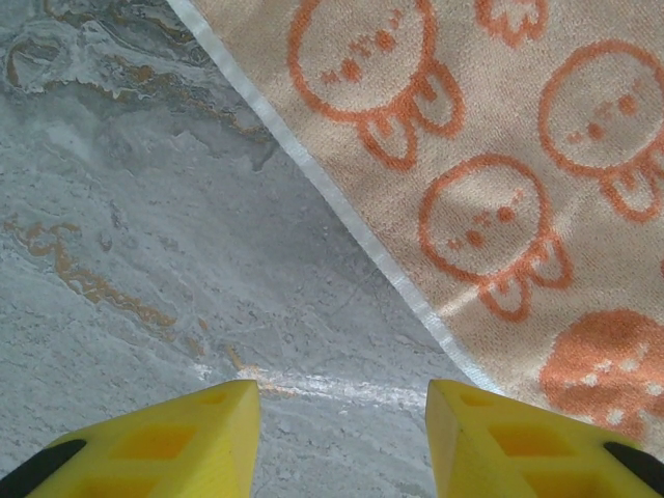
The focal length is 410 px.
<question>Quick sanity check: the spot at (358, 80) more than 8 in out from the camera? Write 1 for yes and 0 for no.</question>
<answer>0</answer>
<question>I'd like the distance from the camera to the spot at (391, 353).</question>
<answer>The spot at (391, 353) lies at roughly 6.3 in from the camera.</answer>
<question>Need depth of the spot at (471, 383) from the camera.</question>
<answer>From where the picture was taken, the spot at (471, 383) is about 6.4 in away.</answer>
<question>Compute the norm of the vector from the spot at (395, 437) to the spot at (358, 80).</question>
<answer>The actual distance between the spot at (395, 437) and the spot at (358, 80) is close to 5.5 in.</answer>
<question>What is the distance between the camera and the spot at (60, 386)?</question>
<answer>The camera sees the spot at (60, 386) at a depth of 6.2 in.</answer>
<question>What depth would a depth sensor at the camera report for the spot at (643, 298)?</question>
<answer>From where the picture was taken, the spot at (643, 298) is about 6.2 in away.</answer>
